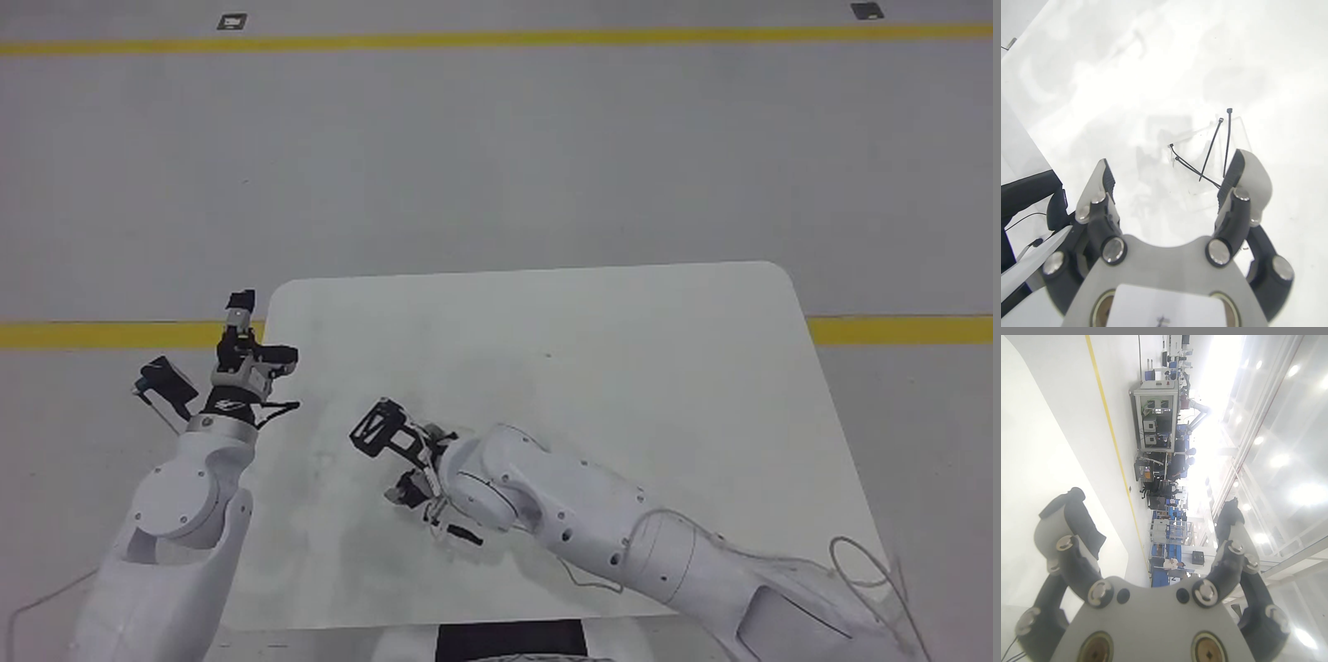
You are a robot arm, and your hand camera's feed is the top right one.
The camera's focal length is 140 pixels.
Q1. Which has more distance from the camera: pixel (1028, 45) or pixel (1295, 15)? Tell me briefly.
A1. That's pixel (1028, 45).

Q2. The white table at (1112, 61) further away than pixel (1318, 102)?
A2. Yes

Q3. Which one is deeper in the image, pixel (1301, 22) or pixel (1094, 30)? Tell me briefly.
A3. Pixel (1094, 30) is further.

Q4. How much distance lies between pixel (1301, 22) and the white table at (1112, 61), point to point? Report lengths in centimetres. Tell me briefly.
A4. Looks like 24.2 centimeters.

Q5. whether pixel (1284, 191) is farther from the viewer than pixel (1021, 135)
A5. No

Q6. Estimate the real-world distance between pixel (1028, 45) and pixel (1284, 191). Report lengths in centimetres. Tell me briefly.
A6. About 44.1 centimeters.

